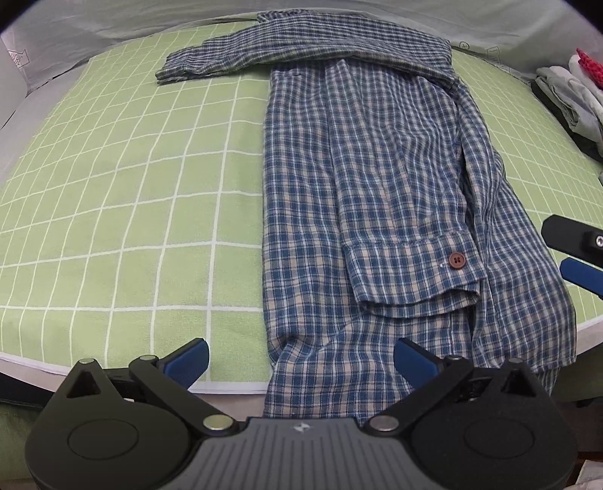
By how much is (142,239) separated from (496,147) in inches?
14.79

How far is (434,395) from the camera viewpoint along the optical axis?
69 mm

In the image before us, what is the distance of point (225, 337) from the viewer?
0.524ft

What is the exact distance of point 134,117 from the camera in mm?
247

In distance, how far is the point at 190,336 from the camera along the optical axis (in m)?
0.16

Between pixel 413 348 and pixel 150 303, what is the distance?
157 mm

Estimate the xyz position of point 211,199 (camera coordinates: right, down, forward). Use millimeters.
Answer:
(-66, -55, 197)

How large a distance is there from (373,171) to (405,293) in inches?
3.80

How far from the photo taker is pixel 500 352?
15.1 cm

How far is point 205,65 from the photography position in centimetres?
27.0

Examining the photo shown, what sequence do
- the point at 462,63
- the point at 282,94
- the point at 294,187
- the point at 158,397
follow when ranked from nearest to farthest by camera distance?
the point at 158,397
the point at 294,187
the point at 282,94
the point at 462,63

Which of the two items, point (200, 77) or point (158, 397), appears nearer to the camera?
point (158, 397)

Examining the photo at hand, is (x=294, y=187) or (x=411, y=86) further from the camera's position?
(x=411, y=86)

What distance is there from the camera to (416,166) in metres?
0.20

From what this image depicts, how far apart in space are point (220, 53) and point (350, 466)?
1.410ft

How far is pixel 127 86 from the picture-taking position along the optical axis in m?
0.28

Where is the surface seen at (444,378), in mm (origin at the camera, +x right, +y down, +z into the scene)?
(45, 33, 76)

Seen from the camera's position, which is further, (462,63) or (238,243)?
(462,63)

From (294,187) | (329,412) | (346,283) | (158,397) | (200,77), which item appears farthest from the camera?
(200,77)

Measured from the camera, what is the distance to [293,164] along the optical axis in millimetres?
203

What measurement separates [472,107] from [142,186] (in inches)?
13.49

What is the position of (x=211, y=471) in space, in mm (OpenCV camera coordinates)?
(-18, 39, 43)

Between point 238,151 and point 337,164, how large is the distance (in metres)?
0.09
